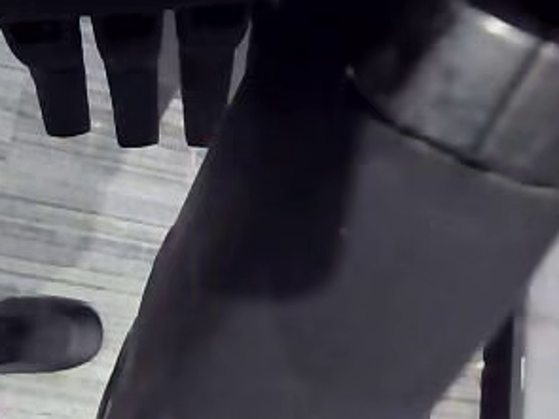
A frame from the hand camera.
[request] Which lies at a shorter distance from the camera: the surface at column 237, row 306 or the surface at column 558, row 412?
[reply] surface at column 237, row 306
[request] Which lies at a shorter distance from the camera: the surface at column 135, row 31 or the surface at column 6, row 8?
[reply] surface at column 6, row 8
[request] Tell me how far into the scene the surface at column 499, row 315 sits, measured from the camera. (in mm)
[reply] 73
[request] Tell me the distance between the camera and the surface at column 205, row 342. (in mm)
[reply] 76
[request] The surface at column 198, row 344 is how far from the surface at column 558, row 412 (mm)?
[reply] 644
[request] How much distance separates the camera from the surface at column 198, row 344 (mm)?
[reply] 77
